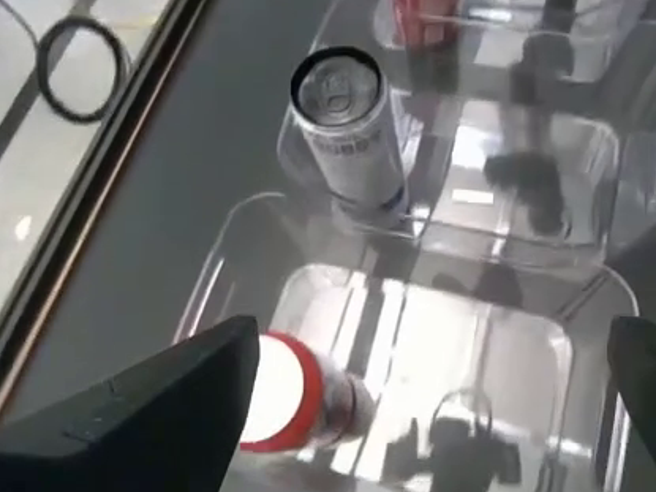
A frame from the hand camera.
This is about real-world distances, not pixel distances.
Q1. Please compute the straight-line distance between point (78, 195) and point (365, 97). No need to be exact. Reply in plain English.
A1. The distance from point (78, 195) to point (365, 97) is 32 cm.

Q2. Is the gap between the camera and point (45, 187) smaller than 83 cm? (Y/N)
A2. N

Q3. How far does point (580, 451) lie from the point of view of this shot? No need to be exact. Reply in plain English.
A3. The distance from the camera to point (580, 451) comes out to 34 cm.

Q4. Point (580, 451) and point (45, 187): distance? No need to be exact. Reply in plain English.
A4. Between point (580, 451) and point (45, 187), the distance is 170 cm.

